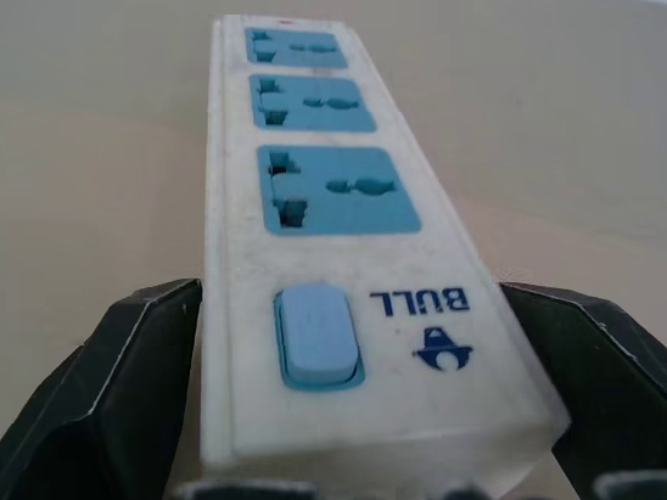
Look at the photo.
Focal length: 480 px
point (241, 116) distance from viewpoint ... 12.2 cm
point (517, 488) z-depth ... 9.5 cm
range to point (301, 348) ... 7.3 cm
point (517, 488) → point (348, 303) length ... 5.2 cm
viewer distance to point (644, 333) ... 7.4 cm
Euclidean point (301, 348)–point (241, 116) ... 7.2 cm
point (117, 359) z-depth ... 6.3 cm
